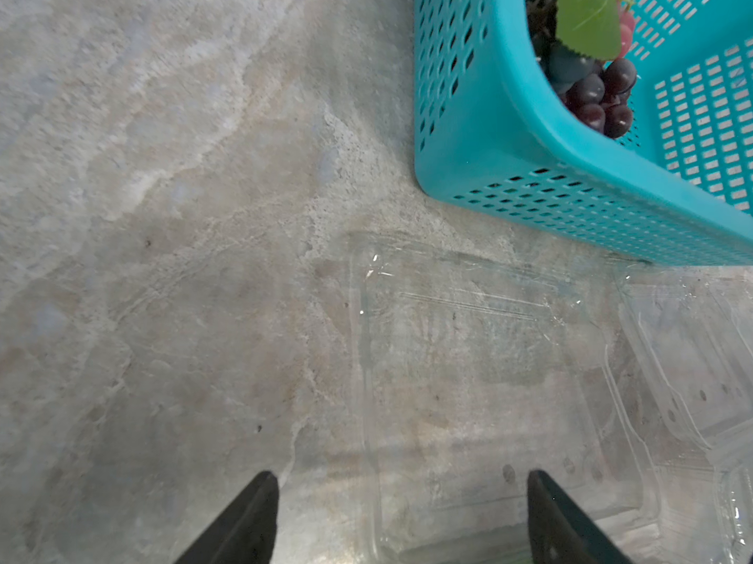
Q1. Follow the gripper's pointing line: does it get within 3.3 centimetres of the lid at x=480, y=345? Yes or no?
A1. no

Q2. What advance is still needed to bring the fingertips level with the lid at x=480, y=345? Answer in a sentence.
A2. Ignoring sideways offset, the lid at x=480, y=345 is ahead of the fingertips along the gripper's axis by 10.7 centimetres.

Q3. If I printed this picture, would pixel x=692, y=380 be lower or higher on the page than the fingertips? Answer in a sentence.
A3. Pixel x=692, y=380 is higher in the picture.

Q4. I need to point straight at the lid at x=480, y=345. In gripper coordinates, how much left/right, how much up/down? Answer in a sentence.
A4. To line the gripper up with the lid at x=480, y=345 in its own frame, it should move 4.4 centimetres right and 3.5 centimetres down.

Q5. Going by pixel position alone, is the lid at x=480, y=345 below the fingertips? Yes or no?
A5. No.

